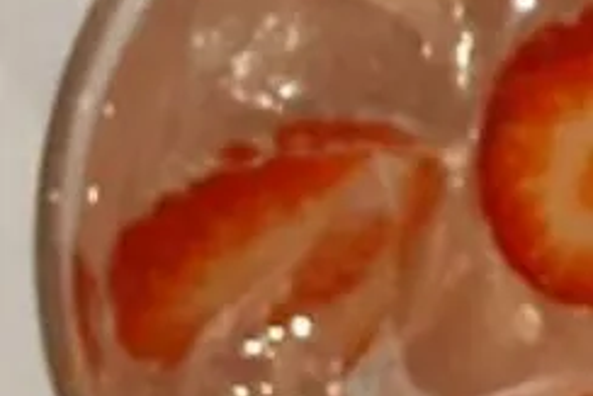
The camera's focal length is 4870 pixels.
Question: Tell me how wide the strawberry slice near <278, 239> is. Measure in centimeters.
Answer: about 1.9 cm

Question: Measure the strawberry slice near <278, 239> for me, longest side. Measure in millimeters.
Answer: about 29 mm

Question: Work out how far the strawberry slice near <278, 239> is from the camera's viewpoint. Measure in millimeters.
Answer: about 398 mm

